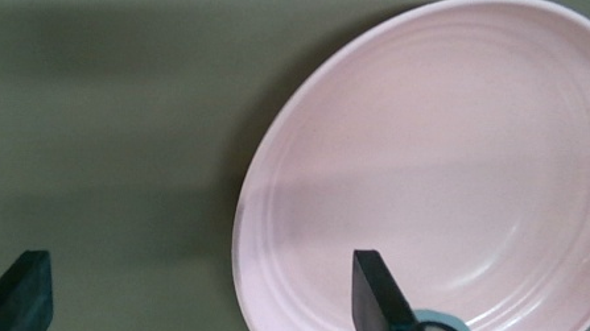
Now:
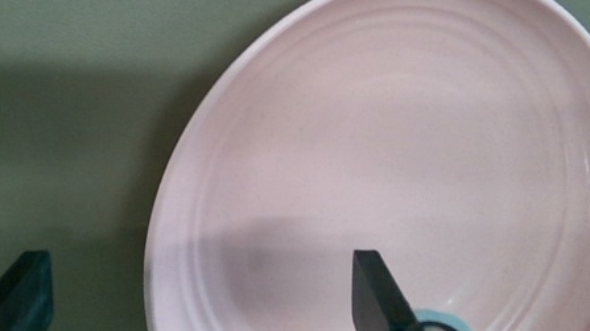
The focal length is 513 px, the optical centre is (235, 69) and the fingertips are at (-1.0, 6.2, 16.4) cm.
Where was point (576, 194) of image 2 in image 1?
out of view
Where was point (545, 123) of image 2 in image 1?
[580, 120]
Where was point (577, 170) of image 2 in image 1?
out of view
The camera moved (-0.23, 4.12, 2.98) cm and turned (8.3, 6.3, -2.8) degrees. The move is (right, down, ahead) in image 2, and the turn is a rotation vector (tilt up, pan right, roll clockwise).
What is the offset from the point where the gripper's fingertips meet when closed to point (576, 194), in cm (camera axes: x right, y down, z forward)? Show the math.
In image 1: out of view, so can't triangulate
Estimated depth ≈ 21.4 cm
Right of the camera ≈ 14.4 cm
Down from the camera ≈ 5.3 cm
Offset = (right, down, depth) − fingertips = (14.4, 5.3, 21.4) − (-1.0, 6.2, 16.4) = (15.4, -0.9, 5.0) cm
Would closing now pinch that exact spot? no
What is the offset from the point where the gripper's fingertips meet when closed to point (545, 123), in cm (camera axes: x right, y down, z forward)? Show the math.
In image 1: (580, 120)
Lens distortion: small
Without the rotation = (580, 120) rotated by (-8.3, -6.3, 2.8) degrees = (507, 206)
Disparity in y = 206 − 123 = 83 px
Pixels from centre = 206 − 69 = 137 px
Depth = (focal length × move down − pixels from centre × move ahead) ÷ disparity = (513 × 4.12 − 137 × 2.98) ÷ 83 = (2113.56 − 408.26) ÷ 83 = 1705.3 ÷ 83 = 20.5 cm
Right of the camera = (x − centre x) × depth ÷ focal length = (545 − 235) × 20.5 ÷ 513 = 12.4 cm
Down from the camera = (y − centre y) × depth ÷ focal length = (123 − 69) × 20.5 ÷ 513 = 2.2 cm
Offset = (right, down, depth) − fingertips = (12.4, 2.2, 20.5) − (-1.0, 6.2, 16.4) = (13.4, -4.0, 4.1) cm
Would closing now pinch that exact spot? no
